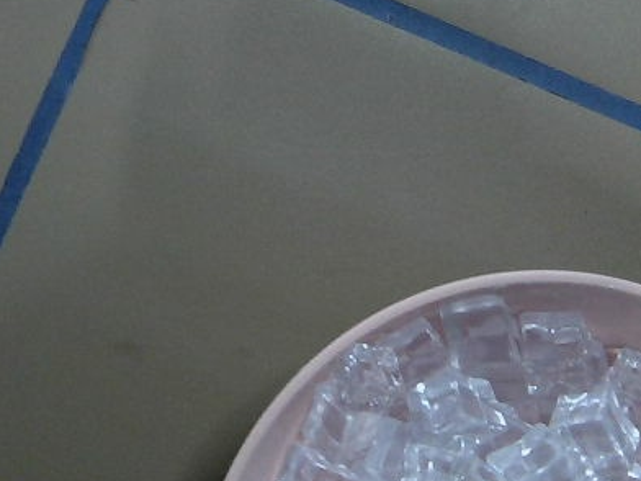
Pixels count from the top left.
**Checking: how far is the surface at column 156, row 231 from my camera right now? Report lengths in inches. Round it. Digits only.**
12

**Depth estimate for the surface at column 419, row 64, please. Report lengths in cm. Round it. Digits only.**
32

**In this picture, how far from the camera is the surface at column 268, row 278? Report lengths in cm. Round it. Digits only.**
32

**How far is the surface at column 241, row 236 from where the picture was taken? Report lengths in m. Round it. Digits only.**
0.32

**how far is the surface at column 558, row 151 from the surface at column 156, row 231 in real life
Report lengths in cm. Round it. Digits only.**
17

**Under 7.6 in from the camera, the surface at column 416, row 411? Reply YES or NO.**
NO

